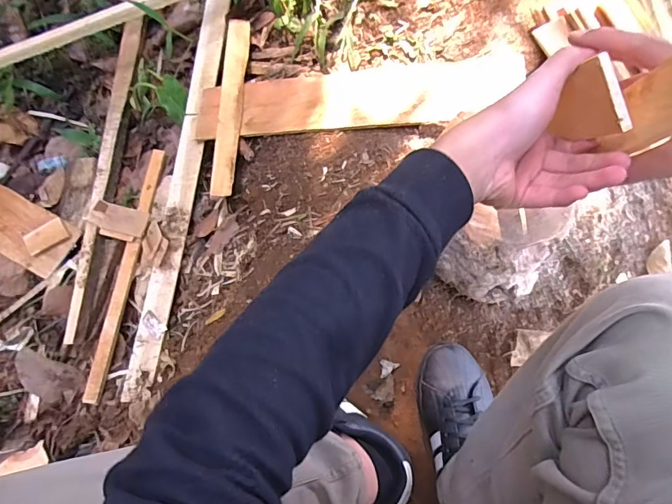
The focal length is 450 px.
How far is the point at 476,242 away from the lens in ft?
1.601

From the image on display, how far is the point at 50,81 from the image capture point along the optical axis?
92.5 cm

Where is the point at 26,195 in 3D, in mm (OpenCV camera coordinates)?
(-577, -106, 840)

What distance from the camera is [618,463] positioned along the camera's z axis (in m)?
0.215

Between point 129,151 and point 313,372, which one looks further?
point 129,151

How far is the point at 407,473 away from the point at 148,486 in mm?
375

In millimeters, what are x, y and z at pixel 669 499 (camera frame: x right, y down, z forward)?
(145, 107, 193)

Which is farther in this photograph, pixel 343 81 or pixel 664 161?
pixel 343 81

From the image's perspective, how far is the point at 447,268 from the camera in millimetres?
532

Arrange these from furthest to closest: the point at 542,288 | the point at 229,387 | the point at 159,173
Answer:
the point at 159,173 > the point at 542,288 > the point at 229,387

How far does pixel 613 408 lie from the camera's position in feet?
0.691

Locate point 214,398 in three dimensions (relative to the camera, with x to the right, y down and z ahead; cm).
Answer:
(-5.6, 6.8, 20.8)

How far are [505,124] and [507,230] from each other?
21.9 cm

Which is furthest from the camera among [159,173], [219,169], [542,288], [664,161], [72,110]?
[72,110]

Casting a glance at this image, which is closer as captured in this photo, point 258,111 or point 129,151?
point 258,111

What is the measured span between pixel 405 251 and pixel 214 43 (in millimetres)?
772

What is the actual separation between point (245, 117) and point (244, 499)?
0.678 metres

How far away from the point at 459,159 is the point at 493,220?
8.82 inches

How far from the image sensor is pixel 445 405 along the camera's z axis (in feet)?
1.853

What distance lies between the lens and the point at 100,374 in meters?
0.730

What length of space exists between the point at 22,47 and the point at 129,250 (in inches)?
17.81

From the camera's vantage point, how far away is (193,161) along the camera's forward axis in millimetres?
804

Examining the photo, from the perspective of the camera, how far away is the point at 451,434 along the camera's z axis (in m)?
0.550
